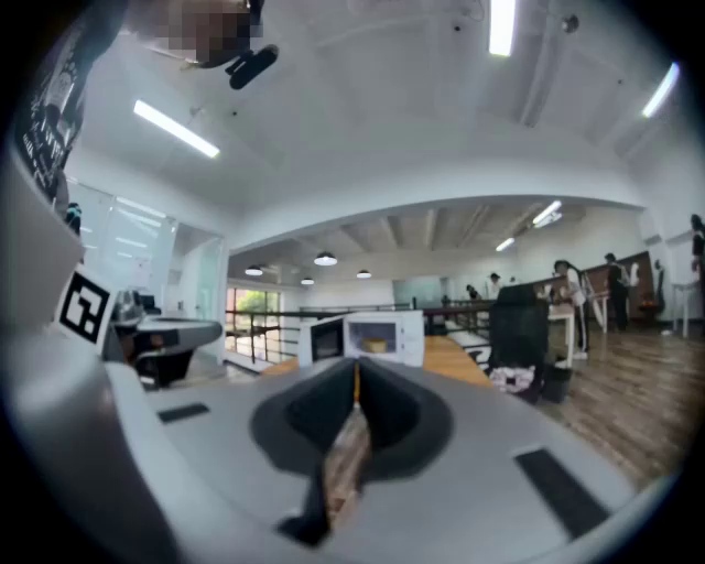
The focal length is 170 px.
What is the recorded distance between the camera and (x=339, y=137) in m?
2.280

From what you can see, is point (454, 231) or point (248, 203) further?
point (454, 231)

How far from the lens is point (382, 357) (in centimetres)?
80.6

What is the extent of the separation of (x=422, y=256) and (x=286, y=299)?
5733 millimetres

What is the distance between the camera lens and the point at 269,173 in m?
2.801

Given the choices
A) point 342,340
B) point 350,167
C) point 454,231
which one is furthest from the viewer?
point 454,231

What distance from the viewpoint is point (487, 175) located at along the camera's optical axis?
146.2 cm

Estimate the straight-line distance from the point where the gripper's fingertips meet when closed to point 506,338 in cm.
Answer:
160.2

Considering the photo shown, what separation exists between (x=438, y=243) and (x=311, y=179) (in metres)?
4.985

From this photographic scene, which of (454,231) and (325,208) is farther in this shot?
(454,231)

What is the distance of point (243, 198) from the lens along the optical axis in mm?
3014

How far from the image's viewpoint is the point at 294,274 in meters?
6.316

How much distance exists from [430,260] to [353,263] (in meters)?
2.913

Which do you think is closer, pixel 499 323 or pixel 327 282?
pixel 499 323

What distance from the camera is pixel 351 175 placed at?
206.9 cm

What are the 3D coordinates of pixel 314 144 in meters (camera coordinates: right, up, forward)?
(-0.743, 2.283, 2.381)

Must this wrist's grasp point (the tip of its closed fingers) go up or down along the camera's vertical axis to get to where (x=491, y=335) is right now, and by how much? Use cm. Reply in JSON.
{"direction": "down", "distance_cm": 45.5}

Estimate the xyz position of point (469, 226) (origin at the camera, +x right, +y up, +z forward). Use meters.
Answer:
(3.533, 1.575, 4.515)

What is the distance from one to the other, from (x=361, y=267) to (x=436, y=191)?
483.0cm

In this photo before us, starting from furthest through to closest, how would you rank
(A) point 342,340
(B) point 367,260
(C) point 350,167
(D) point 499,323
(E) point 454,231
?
(B) point 367,260 > (E) point 454,231 > (C) point 350,167 > (D) point 499,323 > (A) point 342,340

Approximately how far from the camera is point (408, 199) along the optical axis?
173.6cm

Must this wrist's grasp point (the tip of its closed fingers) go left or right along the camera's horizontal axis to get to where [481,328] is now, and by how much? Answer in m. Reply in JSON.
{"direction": "right", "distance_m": 1.246}

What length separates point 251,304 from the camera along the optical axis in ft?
18.538

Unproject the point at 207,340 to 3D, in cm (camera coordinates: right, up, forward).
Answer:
(-16.8, -7.2, 14.1)

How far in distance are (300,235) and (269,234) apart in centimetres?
55.0

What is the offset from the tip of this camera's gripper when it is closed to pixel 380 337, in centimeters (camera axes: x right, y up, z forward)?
(14.4, -30.8, 83.2)

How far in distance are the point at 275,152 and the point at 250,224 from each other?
1405 mm
